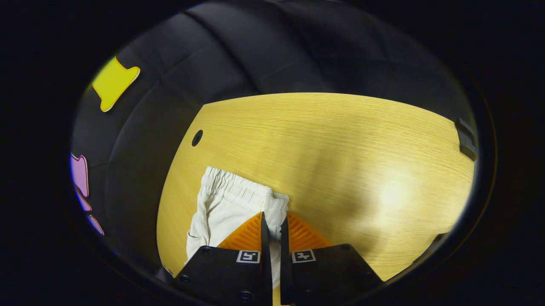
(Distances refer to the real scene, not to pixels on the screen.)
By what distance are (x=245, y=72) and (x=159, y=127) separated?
0.385 m

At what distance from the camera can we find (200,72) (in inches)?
14.48

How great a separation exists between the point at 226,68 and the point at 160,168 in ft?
1.598

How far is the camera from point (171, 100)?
1.061 feet

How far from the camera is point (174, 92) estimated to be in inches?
12.48

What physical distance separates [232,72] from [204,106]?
188 millimetres

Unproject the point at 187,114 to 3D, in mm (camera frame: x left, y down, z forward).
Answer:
(316, -176, 407)

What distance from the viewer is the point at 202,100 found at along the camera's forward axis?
444mm

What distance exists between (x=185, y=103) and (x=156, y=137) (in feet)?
0.550

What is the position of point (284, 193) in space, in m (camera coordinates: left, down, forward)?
(-0.014, 0.053, 0.167)

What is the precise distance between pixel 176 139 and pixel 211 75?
12.06 inches

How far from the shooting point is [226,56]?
0.358 metres

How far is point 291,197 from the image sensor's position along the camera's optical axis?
16.1 cm

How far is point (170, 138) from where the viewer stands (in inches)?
14.84

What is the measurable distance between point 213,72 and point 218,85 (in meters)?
0.067

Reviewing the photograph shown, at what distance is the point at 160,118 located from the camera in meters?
0.311

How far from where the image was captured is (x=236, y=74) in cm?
43.2

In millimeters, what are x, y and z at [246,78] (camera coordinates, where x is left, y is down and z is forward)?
(107, -353, 454)
